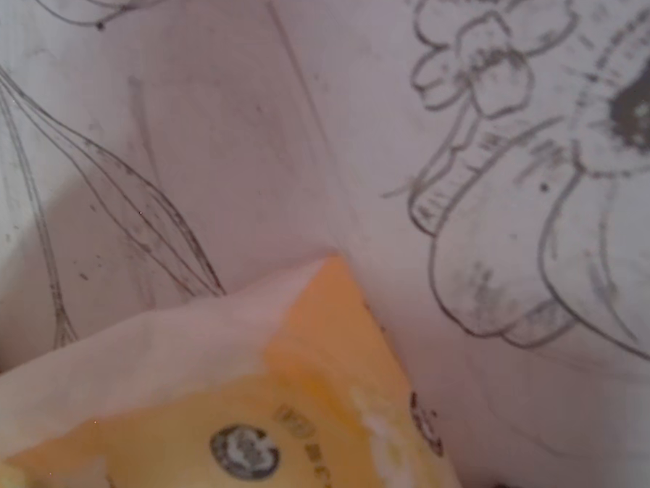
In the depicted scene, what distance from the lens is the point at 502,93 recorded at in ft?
0.288

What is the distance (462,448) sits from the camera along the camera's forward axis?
100 millimetres

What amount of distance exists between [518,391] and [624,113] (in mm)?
48

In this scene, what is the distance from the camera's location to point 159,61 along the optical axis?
99 millimetres

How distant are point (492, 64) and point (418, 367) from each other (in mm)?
54

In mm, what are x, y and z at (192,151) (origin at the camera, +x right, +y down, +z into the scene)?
(-29, -18, 101)

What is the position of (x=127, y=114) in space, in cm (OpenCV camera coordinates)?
(-4.4, -2.6, 10.3)

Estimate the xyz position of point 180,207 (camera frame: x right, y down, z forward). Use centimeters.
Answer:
(-3.2, -0.7, 10.4)

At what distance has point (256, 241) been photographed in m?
0.102

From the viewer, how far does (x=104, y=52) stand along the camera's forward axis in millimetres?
101

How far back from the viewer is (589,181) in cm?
8.8

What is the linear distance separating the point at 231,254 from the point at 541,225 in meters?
0.059

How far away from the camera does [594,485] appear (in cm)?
9.6

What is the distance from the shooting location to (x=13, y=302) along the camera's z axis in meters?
0.118

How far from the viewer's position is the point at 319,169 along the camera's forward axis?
0.096 metres

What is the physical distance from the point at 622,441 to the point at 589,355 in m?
0.016

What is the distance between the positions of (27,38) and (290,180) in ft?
0.228

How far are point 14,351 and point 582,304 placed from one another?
0.432 feet
